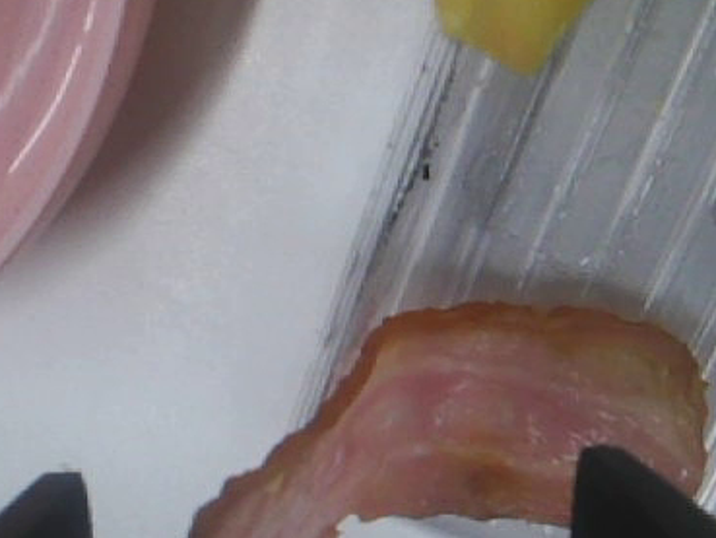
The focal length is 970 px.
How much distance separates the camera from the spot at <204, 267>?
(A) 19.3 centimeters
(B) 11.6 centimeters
A
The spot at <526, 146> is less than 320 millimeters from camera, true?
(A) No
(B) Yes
B
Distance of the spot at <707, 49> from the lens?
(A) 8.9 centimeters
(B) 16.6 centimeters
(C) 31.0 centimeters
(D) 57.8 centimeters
B
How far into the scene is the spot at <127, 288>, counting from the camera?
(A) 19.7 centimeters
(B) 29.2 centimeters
A
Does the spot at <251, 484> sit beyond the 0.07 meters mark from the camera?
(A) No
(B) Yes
B
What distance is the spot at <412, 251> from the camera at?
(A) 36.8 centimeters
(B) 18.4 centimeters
B
